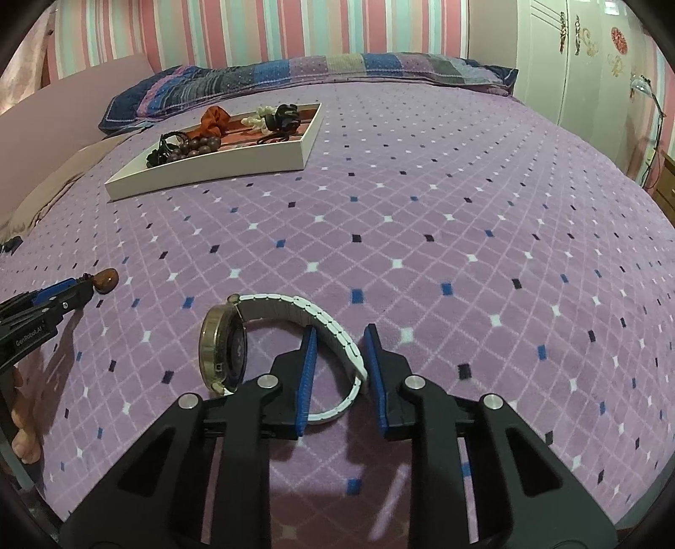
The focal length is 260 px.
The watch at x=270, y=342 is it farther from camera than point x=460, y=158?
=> Nope.
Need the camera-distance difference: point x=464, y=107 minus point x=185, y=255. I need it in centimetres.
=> 36.6
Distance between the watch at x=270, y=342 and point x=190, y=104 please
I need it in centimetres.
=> 129.6
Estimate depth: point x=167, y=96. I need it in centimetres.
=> 89.9
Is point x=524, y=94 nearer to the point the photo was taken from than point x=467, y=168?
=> Nope.
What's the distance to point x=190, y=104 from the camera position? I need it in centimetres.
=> 90.5
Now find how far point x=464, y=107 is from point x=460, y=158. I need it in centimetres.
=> 43.1
